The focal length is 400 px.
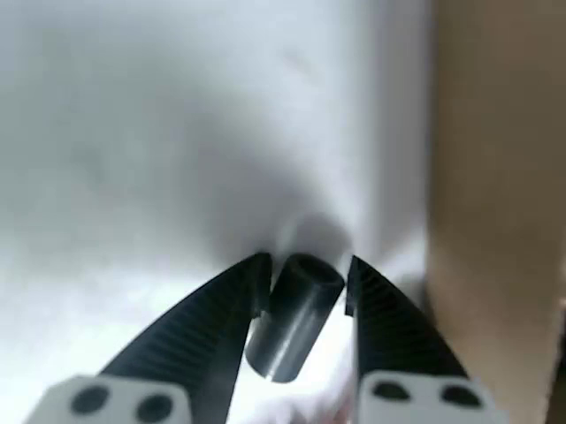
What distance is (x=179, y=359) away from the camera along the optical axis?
0.291 ft

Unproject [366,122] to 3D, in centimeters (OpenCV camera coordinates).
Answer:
(2.5, -3.0, 13.1)

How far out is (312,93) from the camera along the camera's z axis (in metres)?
0.125

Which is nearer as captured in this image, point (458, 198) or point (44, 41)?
point (44, 41)

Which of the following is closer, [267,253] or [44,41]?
[44,41]

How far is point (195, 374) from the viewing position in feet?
0.279

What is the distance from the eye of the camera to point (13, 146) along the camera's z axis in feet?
0.375

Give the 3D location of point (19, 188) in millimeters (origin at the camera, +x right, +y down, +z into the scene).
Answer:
(-81, -7, 119)

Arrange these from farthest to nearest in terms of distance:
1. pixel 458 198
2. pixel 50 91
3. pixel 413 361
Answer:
pixel 458 198 > pixel 50 91 > pixel 413 361

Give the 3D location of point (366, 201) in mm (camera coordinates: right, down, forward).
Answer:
(27, -4, 142)

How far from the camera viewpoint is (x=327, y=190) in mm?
138

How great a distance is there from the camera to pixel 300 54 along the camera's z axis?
0.120m

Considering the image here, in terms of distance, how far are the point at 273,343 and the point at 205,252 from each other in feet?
0.127

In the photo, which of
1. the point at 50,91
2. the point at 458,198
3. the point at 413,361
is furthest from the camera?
the point at 458,198

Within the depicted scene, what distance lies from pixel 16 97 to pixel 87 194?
1.27 inches

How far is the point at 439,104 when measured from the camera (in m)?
0.134

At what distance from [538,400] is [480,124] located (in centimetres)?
8.2

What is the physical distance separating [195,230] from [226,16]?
6.7 cm

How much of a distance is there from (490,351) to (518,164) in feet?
0.210

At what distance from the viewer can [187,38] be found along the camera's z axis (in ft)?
0.369

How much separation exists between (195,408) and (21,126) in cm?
9.2

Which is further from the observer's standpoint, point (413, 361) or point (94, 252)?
point (94, 252)

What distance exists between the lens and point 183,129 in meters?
0.121
